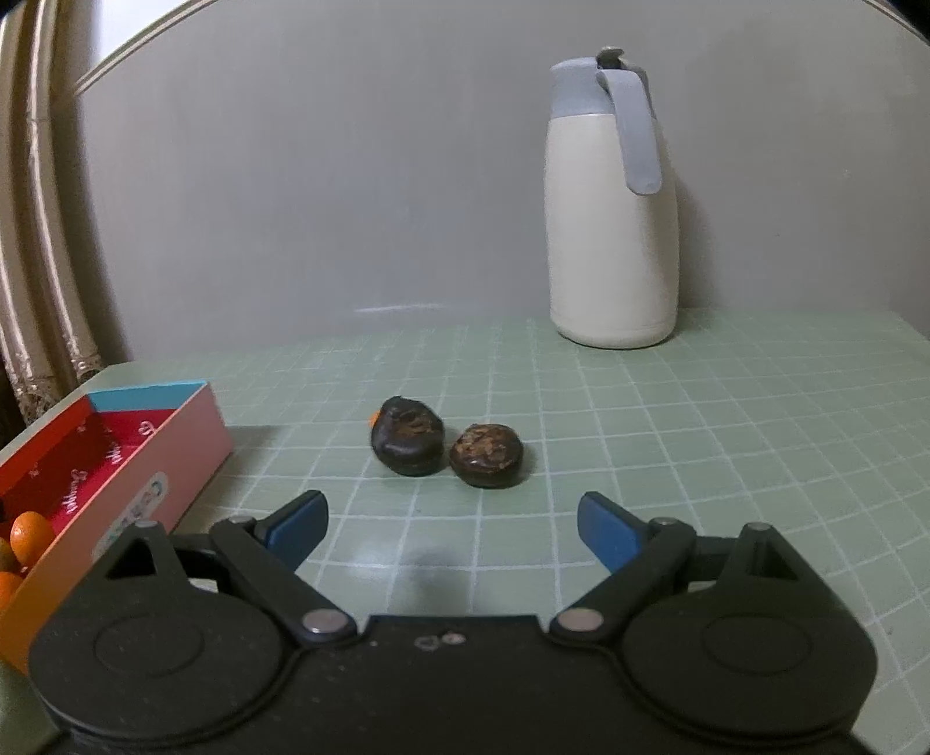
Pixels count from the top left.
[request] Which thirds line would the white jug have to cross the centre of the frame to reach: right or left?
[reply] Left.
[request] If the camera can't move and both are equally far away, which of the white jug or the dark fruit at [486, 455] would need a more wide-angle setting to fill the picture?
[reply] The white jug.
